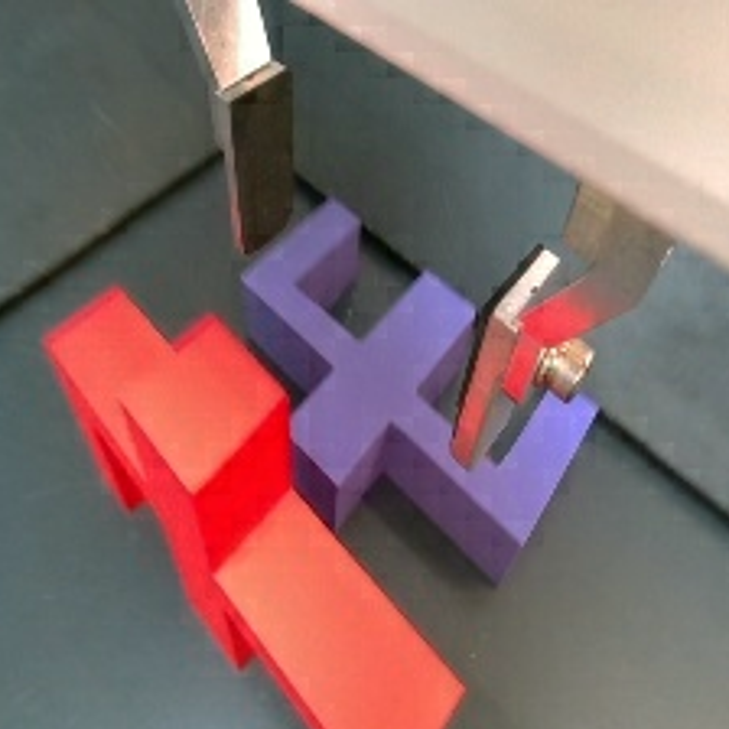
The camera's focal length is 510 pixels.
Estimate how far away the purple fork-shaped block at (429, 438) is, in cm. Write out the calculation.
Actual span ≈ 15.1 cm
Edge pixels: (245, 291), (534, 522)
Apparent span = √((534 − 245)² + (522 − 291)²) = 370 px
Distance = focal length × actual span / apparent span = 510 × 15.1 / 370 = 20.8 cm
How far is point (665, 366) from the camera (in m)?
0.236
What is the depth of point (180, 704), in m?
0.188
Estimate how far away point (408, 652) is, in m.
0.132
